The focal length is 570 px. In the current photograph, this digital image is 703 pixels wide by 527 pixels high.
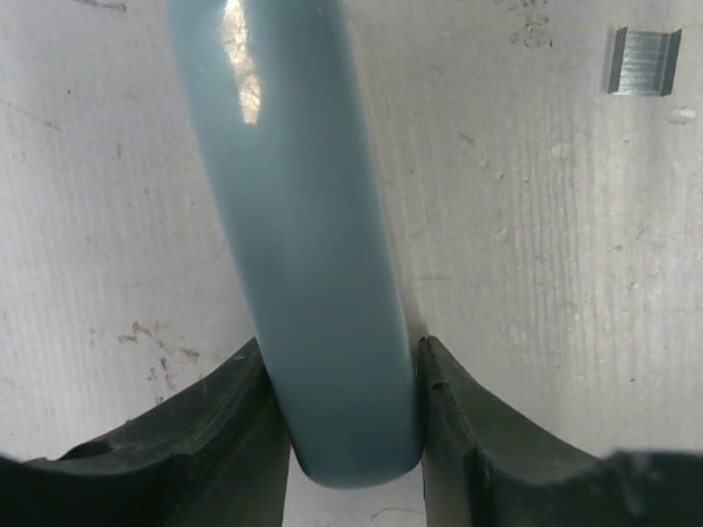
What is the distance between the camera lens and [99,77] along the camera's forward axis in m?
0.15

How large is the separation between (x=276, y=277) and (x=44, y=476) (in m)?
0.06

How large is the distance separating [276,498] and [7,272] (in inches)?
3.93

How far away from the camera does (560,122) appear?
138 millimetres

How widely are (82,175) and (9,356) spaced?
0.06m

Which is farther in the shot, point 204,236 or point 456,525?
point 204,236

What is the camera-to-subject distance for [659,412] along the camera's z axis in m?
0.15

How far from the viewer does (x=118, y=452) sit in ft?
0.23

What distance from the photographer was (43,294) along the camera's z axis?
158mm

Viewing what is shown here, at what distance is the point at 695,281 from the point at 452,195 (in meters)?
0.07

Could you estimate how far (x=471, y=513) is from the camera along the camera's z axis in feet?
0.20

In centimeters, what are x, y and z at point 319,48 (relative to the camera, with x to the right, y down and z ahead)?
(-0.5, -3.3, 8.9)

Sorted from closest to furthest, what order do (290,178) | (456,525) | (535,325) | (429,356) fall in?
1. (456,525)
2. (290,178)
3. (429,356)
4. (535,325)

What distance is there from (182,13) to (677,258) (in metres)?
0.13

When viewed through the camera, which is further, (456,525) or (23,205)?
(23,205)

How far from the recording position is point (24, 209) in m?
0.15

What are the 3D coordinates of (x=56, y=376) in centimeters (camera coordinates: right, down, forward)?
(-8.3, 3.2, 16.2)

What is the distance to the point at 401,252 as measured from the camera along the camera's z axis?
0.483 feet

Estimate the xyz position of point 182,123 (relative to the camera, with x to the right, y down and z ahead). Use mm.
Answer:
(-42, -35, 146)

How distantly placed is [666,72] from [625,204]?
32 millimetres

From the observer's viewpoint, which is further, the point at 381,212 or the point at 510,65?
the point at 510,65

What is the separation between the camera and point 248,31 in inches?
3.39

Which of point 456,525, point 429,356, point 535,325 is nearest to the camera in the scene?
point 456,525
